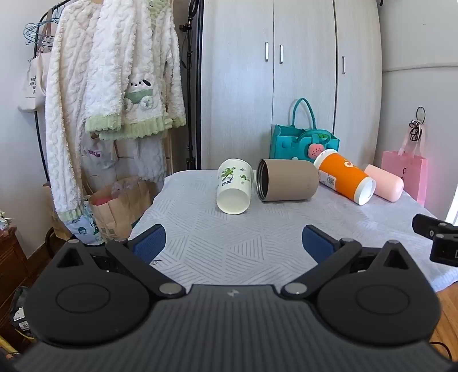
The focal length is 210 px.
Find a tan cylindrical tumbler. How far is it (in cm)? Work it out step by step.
Pixel: (280, 180)
Edge pixels: (286, 159), (288, 200)
Apparent size = sqrt((288 - 286)**2 + (200 - 159)**2) = 41 px
Physical size ~ 7.2 cm
Distance from the camera = focal length * physical size / apparent size = 210 * 7.2 / 41 = 36.9 cm
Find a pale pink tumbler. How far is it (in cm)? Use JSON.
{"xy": [390, 185], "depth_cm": 37.7}
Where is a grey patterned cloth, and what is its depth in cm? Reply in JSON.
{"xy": [210, 245], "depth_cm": 26.7}
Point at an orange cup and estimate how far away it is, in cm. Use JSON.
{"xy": [337, 173], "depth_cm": 40.8}
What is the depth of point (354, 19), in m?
0.81
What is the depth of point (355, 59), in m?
0.90
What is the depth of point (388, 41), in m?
0.82
